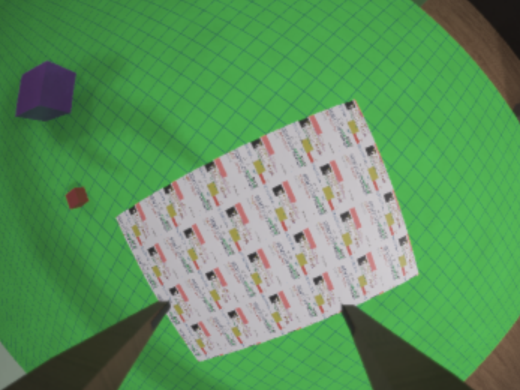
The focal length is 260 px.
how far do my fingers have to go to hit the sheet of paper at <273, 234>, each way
Right 0.008 metres, up 0.002 metres and forward 0.151 metres.
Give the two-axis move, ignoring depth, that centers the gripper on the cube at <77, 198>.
Left 0.224 metres and up 0.047 metres.
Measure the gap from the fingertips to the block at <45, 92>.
0.332 metres.
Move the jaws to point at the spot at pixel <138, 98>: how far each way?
Left 0.145 metres and up 0.158 metres.
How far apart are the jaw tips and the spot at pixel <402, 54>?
0.302 metres.
